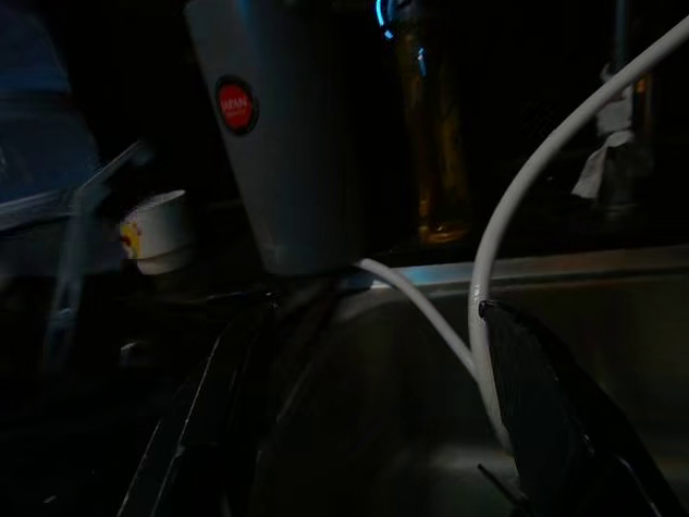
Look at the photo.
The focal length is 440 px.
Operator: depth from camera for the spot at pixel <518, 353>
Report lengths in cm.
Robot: 9.1 cm
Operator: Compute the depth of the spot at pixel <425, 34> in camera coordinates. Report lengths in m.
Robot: 0.365 m
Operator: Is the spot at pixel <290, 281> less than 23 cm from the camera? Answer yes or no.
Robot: no
